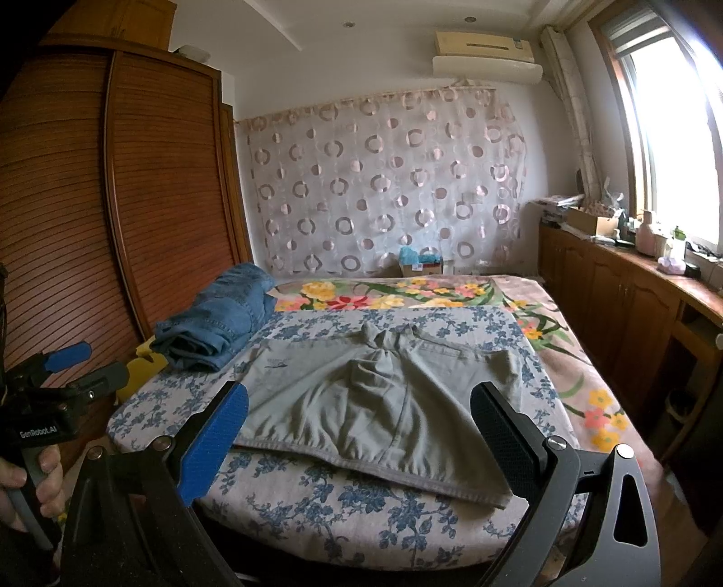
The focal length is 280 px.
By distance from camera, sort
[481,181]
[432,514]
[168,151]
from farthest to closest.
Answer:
[481,181] > [168,151] > [432,514]

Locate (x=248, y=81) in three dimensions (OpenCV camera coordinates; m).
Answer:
(-0.971, -2.102, 1.817)

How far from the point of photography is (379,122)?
5.837 feet

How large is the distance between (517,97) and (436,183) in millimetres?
1022

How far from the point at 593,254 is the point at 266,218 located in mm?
2388

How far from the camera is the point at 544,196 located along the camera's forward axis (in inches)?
66.31

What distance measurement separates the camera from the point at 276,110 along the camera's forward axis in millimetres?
1892

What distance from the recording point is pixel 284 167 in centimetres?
204.5

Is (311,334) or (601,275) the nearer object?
(311,334)

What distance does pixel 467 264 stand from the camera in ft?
6.61

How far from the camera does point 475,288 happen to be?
4.015 ft

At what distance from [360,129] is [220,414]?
2.24 meters

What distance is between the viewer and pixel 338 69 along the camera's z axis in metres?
1.67

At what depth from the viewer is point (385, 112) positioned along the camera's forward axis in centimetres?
174.1

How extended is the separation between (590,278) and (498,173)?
100.4cm

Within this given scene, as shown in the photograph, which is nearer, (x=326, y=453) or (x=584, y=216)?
(x=326, y=453)

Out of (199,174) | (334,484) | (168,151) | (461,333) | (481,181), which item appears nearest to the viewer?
(334,484)

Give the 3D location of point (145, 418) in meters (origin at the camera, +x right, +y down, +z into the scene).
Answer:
(-0.241, 0.121, 0.248)

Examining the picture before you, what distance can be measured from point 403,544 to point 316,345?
0.28 metres

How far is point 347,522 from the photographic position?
0.15 m

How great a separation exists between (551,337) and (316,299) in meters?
0.94

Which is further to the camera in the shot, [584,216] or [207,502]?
[584,216]

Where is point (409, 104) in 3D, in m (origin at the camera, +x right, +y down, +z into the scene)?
(0.393, -1.536, 1.680)
